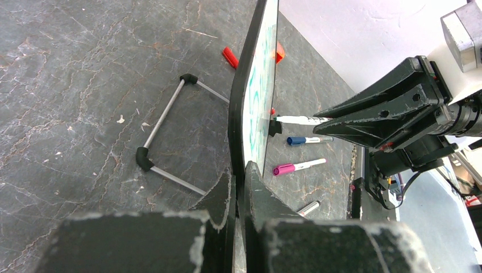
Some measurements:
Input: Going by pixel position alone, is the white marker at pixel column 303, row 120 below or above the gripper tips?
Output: above
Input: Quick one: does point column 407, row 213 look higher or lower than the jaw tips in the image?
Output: lower
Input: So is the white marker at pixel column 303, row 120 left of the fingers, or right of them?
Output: right
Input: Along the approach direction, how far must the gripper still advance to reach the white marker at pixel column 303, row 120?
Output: 0.122 meters
